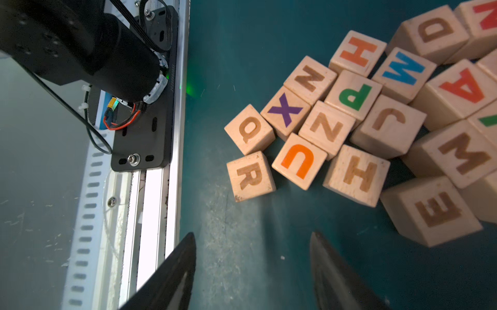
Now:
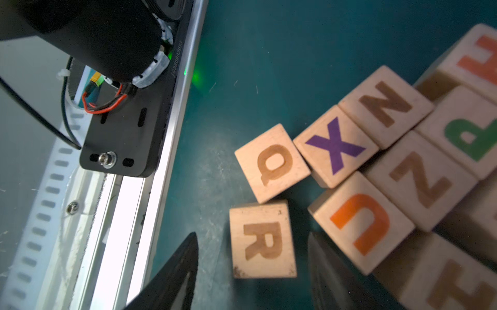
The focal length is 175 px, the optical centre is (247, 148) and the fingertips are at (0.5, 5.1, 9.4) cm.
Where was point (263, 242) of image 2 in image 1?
[250, 176]
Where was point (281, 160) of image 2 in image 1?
[254, 126]
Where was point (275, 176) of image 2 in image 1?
[251, 136]
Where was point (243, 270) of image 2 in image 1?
[241, 196]
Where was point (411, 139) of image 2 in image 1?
[319, 105]
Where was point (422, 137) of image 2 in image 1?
[325, 103]
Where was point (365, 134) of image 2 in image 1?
[301, 99]
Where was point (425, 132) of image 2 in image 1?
[327, 100]
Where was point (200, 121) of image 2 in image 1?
[197, 118]
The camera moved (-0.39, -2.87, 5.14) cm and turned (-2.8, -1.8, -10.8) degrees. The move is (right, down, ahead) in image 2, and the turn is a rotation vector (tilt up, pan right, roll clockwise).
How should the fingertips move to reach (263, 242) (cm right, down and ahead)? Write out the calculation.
Same point in image 1: (250, 176)
Lens distortion: small
Without the rotation = (250, 176) rotated by (2.8, 1.8, 10.8) degrees = (251, 168)
Shift in y = 168 - 242 = -74 px
Pixels from centre = 168 - 148 = 20 px
Depth = (focal length * move down - pixels from centre * move ahead) / shift = (175 * (-2.87) - 20 * 5.14) / (-74) = (-502.25 - 102.8) / (-74) = -605.05 / (-74) = 8.2 cm
Right of the camera ~ 0.8 cm
Down from the camera ~ 4.1 cm
Offset = (right, down, depth) - fingertips = (0.8, 4.1, 8.2) - (0.5, 5.1, 9.4) = (0.3, -1.0, -1.2) cm
If I closed now, would that point be between the fingertips? maybe
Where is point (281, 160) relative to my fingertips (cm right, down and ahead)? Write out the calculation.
Same point in image 1: (254, 126)
Lens distortion: small
Without the rotation = (254, 126) rotated by (2.8, 1.8, 10.8) degrees = (264, 119)
Shift in y = 119 - 160 = -41 px
Pixels from centre = 119 - 148 = -29 px
Depth = (focal length * move down - pixels from centre * move ahead) / shift = (175 * (-2.87) - (-29) * 5.14) / (-41) = (-502.25 - (-149.06)) / (-41) = -353.19 / (-41) = 8.6 cm
Right of the camera = (x - centre x) * depth / focal length = (281 - 247) * 8.6 / 175 = 1.7 cm
Down from the camera = (y - centre y) * depth / focal length = (160 - 148) * 8.6 / 175 = 0.6 cm
Offset = (right, down, depth) - fingertips = (1.7, 0.6, 8.6) - (0.5, 5.1, 9.4) = (1.2, -4.5, -0.8) cm
If I closed now, would that point be between the fingertips? no
